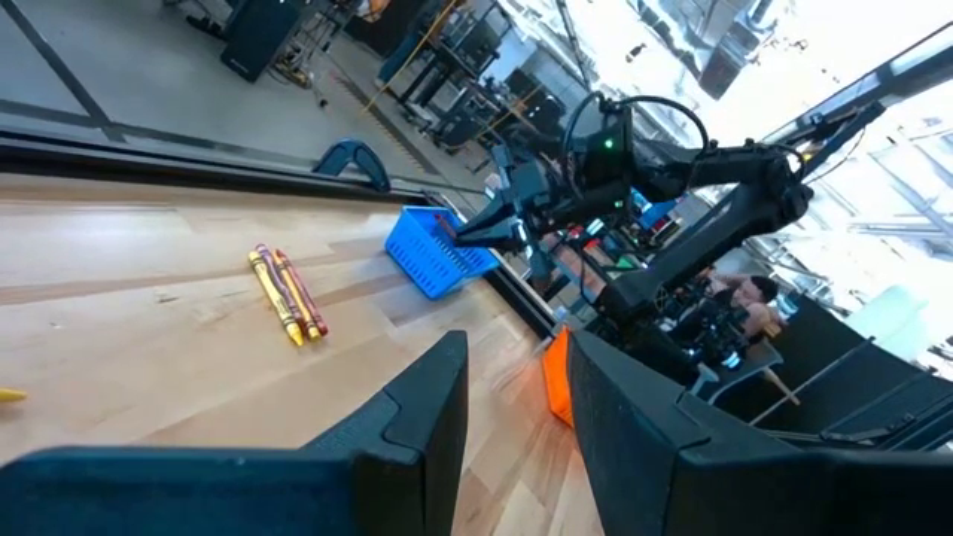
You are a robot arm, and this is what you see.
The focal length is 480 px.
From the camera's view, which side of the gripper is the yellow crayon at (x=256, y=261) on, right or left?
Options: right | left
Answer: left
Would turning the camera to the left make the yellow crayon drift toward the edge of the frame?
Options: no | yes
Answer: no
